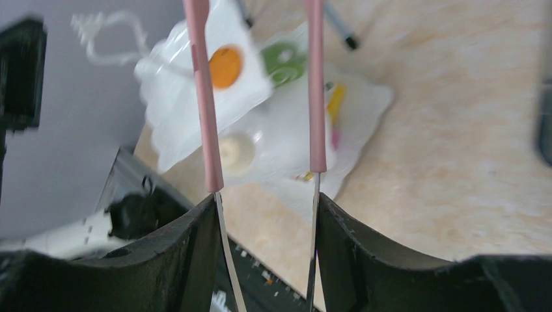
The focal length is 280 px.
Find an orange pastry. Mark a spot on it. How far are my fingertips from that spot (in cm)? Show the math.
Where the fingertips would meet: at (268, 196), depth ~ 14.9 cm
Orange pastry: at (224, 62), depth ~ 26.7 cm
Ahead = object depth - fingertip depth = 26.7 - 14.9 = 11.8 cm
Right of the fingertips ~ -4.5 cm
Down from the fingertips ~ -11.2 cm
Distance = sqrt(ahead**2 + right**2 + down**2) = sqrt(11.8**2 + (-4.5)**2 + (-11.2)**2) = 16.9 cm
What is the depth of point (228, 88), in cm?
26.3
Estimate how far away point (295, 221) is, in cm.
49.5
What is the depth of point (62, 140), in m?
0.669
